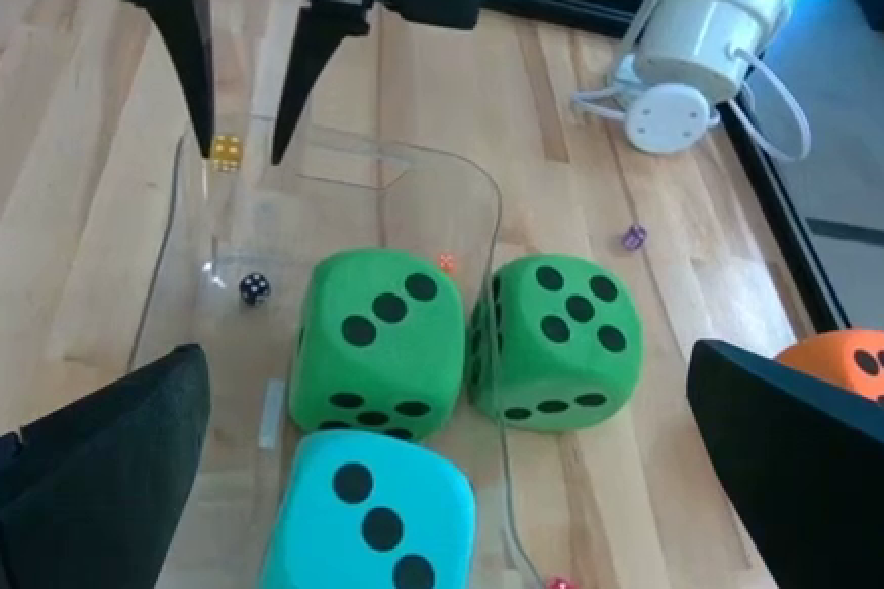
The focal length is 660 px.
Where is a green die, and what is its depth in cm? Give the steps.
Position in the image: (383, 326)
Edge pixels: (300, 335), (464, 350)
Apparent size = √((464 − 300)² + (350 − 335)²) = 165 px
Actual size ≈ 7.8 cm
Depth = focal length × actual size ÷ apparent size = 660 × 7.8 ÷ 165 = 31.2 cm
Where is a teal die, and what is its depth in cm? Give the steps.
Position in the image: (375, 529)
Edge pixels: (276, 527), (469, 561)
Apparent size = √((469 − 276)² + (561 − 527)²) = 196 px
Actual size ≈ 7.8 cm
Depth = focal length × actual size ÷ apparent size = 660 × 7.8 ÷ 196 = 26.3 cm
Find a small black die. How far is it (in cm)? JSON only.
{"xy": [253, 286], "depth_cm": 38.9}
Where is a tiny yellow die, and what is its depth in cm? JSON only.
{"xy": [227, 148], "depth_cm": 29.7}
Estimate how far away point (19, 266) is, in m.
0.38
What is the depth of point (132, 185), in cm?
42.9
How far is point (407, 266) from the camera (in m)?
0.34
